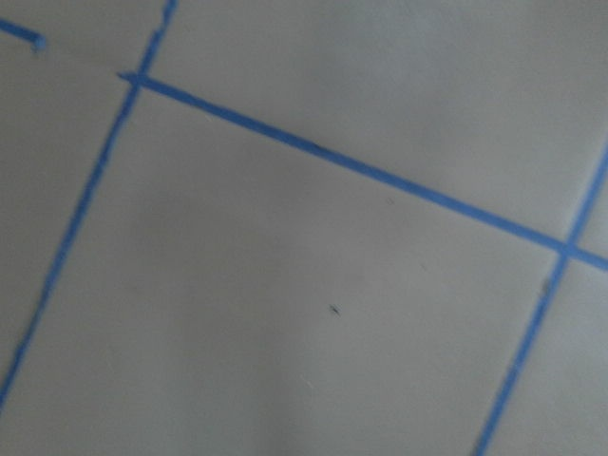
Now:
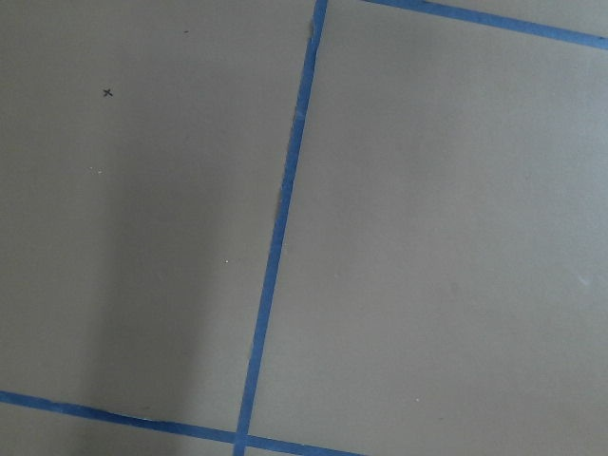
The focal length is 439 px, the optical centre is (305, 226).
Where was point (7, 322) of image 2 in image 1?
out of view
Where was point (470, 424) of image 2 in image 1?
out of view
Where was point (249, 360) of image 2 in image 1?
out of view
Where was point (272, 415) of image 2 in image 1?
out of view
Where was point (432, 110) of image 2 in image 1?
out of view
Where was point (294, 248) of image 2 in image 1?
out of view
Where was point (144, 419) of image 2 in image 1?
out of view
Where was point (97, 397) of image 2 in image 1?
out of view
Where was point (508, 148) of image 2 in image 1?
out of view
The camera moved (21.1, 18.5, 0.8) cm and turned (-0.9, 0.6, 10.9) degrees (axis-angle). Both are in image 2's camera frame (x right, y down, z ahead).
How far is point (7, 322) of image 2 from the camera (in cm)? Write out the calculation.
Same point in image 1: out of view, so can't triangulate
Estimated depth ~ 38.0 cm
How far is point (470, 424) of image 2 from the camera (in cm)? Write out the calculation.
Same point in image 1: out of view, so can't triangulate
Estimated depth ~ 39.0 cm
